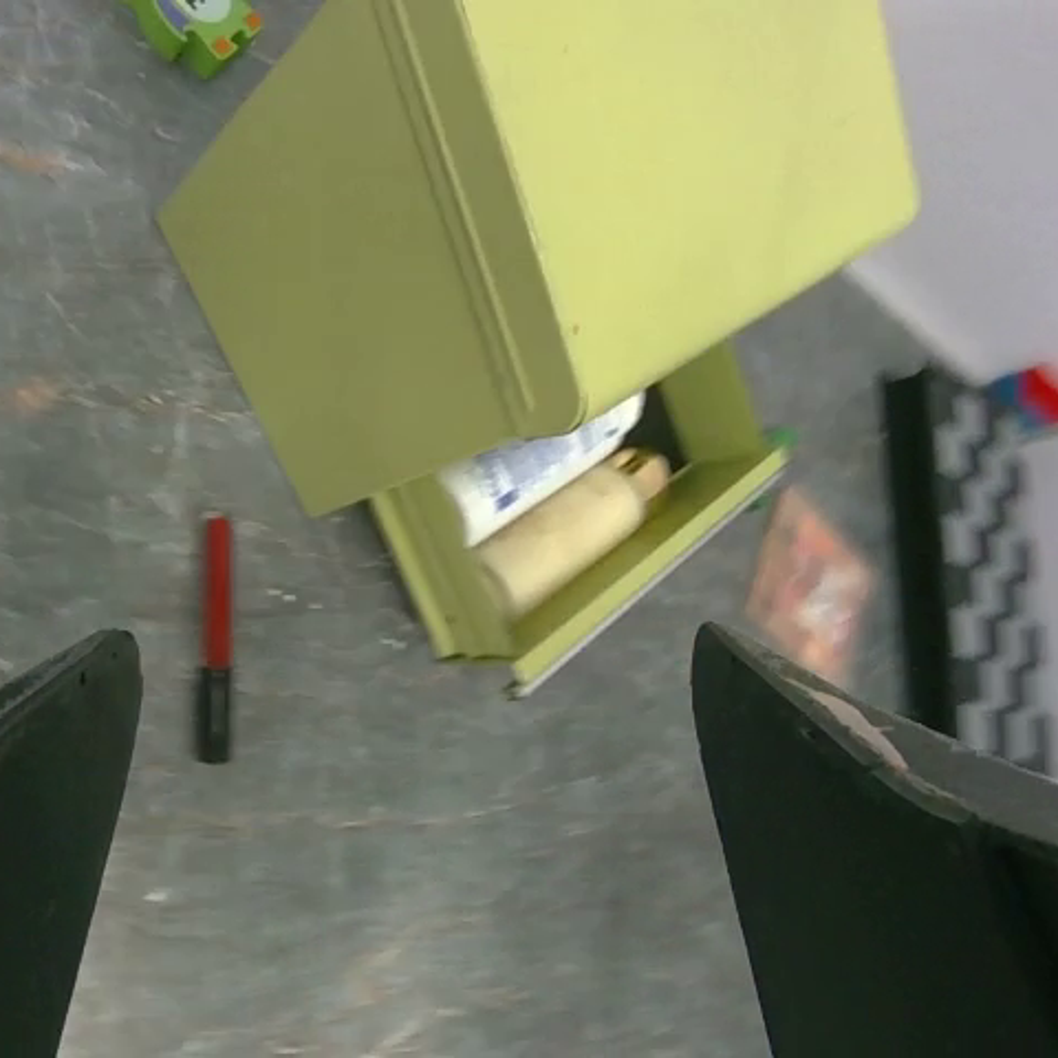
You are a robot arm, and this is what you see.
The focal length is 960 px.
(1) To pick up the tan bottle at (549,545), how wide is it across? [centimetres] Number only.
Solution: 3.7
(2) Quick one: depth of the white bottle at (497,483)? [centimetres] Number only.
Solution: 42.5
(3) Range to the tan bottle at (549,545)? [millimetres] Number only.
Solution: 447
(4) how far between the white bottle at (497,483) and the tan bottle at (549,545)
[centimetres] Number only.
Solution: 4.4
